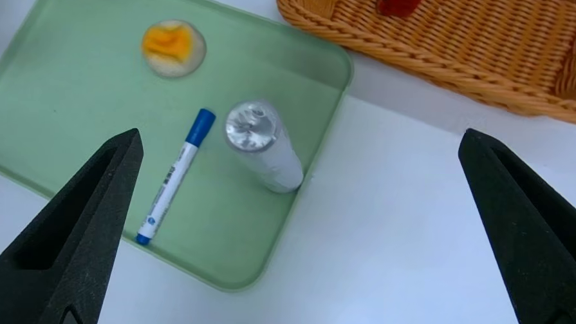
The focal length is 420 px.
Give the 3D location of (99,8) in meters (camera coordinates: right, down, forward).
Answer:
(-0.224, -0.182, 0.479)

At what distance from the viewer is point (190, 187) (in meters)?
0.416

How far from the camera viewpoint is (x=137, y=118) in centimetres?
43.9

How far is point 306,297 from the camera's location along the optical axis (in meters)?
0.382

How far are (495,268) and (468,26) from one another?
23.3 cm

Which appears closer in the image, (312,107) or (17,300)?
(17,300)

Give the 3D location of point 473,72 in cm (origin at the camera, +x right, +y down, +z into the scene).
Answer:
(14.2, -6.9, 32.8)

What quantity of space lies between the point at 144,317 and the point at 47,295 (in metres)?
0.361

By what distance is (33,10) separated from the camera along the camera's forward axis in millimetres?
480

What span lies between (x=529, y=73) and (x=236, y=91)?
28.3 centimetres

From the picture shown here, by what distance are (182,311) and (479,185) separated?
0.342m

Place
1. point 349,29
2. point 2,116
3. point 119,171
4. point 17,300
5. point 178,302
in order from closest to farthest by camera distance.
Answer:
point 17,300 < point 119,171 < point 349,29 < point 178,302 < point 2,116

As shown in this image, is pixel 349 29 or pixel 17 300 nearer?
pixel 17 300

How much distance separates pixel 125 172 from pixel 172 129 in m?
0.344

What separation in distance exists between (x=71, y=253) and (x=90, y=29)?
47.6 cm

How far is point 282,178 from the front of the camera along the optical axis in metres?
0.349

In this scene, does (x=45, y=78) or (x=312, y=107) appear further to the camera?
(x=45, y=78)

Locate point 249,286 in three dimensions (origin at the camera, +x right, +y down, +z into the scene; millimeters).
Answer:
(-37, 116, 386)

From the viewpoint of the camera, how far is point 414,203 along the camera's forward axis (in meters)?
0.396

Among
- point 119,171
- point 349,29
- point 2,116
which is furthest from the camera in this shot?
point 2,116

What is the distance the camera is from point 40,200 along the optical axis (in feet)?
1.400

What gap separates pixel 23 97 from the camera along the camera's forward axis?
45.8 cm

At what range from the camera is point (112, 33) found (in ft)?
1.538
